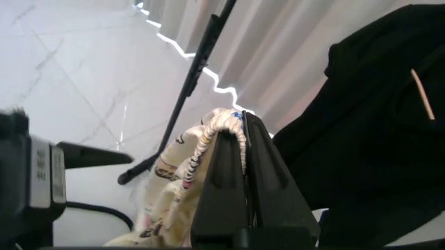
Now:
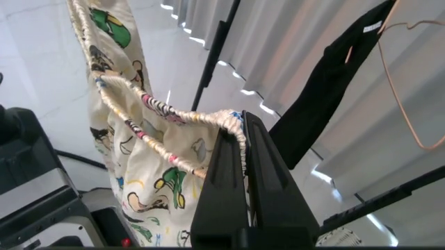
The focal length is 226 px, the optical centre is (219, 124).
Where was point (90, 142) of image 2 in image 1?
hidden
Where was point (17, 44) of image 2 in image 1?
out of view
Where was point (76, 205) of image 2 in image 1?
out of view
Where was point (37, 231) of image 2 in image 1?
out of view
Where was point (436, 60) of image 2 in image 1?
out of view
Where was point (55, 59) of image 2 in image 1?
out of view
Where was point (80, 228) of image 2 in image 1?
out of view
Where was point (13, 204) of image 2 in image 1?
out of view
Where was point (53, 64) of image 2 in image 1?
out of view
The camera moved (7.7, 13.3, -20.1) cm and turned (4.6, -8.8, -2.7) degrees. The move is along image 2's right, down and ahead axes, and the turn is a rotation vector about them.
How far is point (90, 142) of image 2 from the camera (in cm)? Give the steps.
Match in image 1: hidden, so can't triangulate
Estimated depth ≈ 114.1 cm
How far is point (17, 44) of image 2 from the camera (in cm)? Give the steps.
Match in image 1: out of view, so can't triangulate
Estimated depth ≈ 139.7 cm
